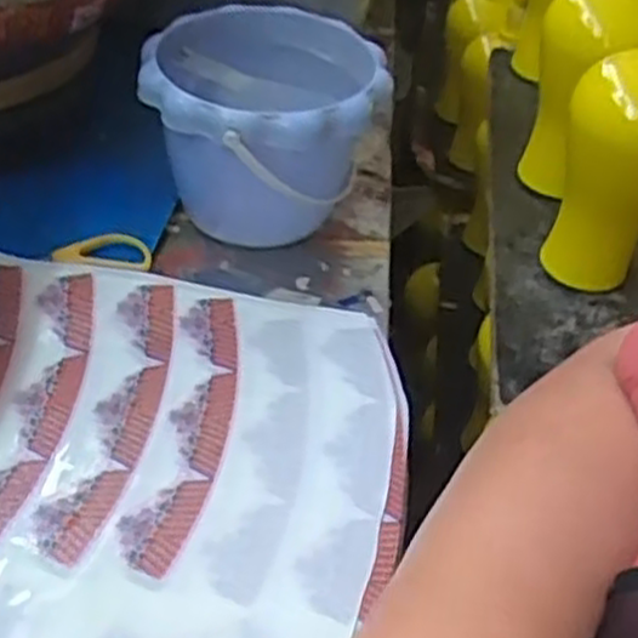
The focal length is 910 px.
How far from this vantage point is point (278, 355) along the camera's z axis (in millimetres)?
559

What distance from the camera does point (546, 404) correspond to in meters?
0.35

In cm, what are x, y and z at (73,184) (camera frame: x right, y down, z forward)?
(-18.8, -10.2, 69.7)

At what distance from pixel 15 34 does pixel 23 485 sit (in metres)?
0.27

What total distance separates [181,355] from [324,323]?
0.313 feet

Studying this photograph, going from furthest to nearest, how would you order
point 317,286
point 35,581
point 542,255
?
1. point 542,255
2. point 317,286
3. point 35,581

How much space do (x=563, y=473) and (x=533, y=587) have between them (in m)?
0.05

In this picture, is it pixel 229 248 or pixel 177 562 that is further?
pixel 229 248

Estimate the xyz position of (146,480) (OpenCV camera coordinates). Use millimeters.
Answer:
(-91, 85, 469)

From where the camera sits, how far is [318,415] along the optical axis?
522 mm

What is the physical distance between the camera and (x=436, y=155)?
1.42 meters

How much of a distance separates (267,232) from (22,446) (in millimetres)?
227

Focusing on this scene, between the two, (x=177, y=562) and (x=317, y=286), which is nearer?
(x=177, y=562)

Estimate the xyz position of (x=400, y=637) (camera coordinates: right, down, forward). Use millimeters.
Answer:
(23, 88, 246)

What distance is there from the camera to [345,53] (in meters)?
0.64

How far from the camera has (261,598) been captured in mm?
422

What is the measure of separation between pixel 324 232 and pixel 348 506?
241 mm

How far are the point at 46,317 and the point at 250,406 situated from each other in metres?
0.14

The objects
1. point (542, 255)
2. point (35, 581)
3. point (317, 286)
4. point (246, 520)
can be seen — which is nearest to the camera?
point (35, 581)

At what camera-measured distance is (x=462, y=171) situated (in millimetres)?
1420

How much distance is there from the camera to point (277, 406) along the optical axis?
52.5 centimetres

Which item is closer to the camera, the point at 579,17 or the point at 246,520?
the point at 246,520

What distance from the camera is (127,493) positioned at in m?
0.46
